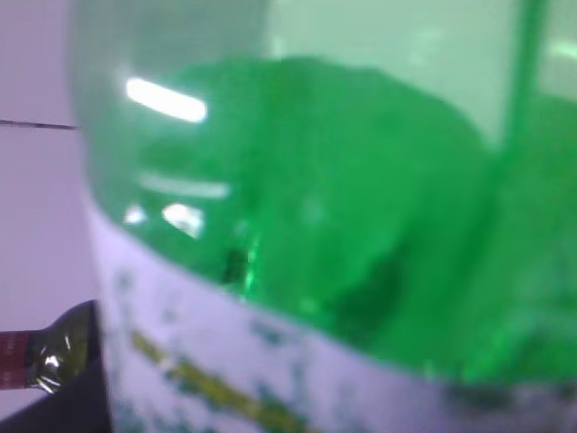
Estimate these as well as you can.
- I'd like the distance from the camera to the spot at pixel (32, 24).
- Somewhere near 351 millimetres.
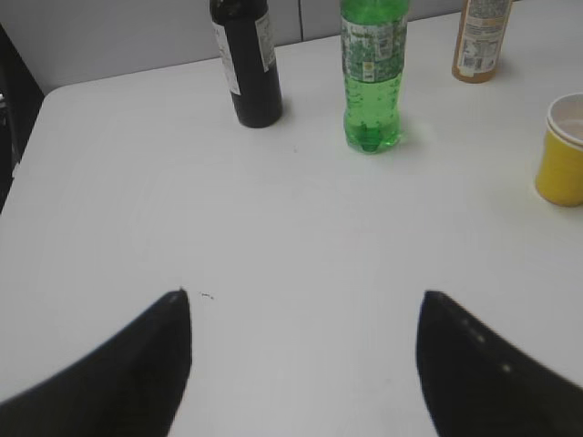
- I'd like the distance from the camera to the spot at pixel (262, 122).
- Somewhere near 544 millimetres.
